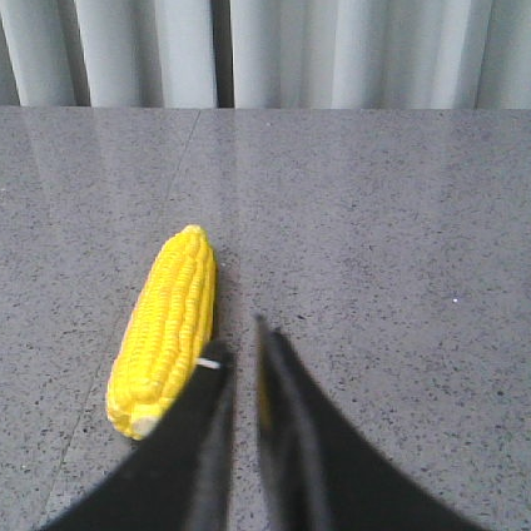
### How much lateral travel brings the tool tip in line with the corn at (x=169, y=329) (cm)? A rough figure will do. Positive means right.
-4

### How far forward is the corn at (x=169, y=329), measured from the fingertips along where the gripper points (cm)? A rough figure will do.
19

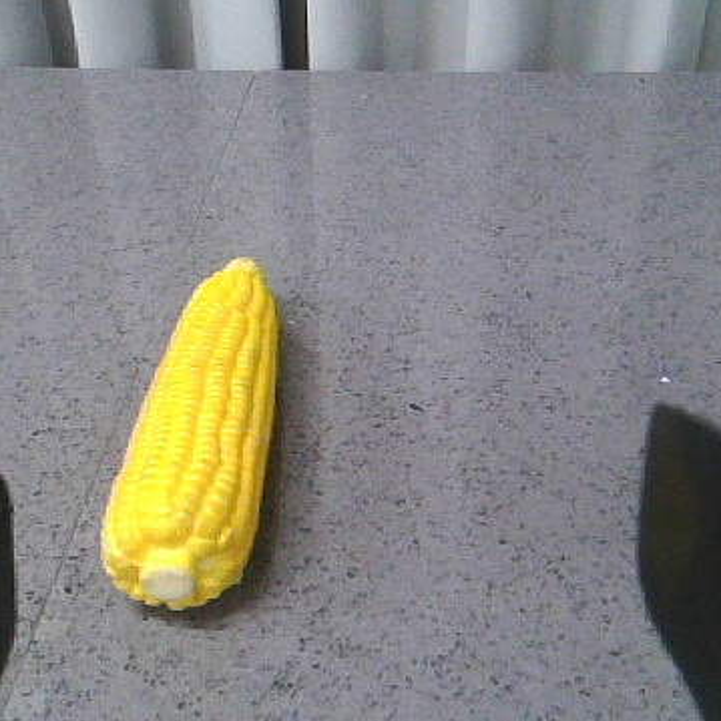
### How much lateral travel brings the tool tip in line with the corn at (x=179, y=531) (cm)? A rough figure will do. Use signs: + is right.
-4

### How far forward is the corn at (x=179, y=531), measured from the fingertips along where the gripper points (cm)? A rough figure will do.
16

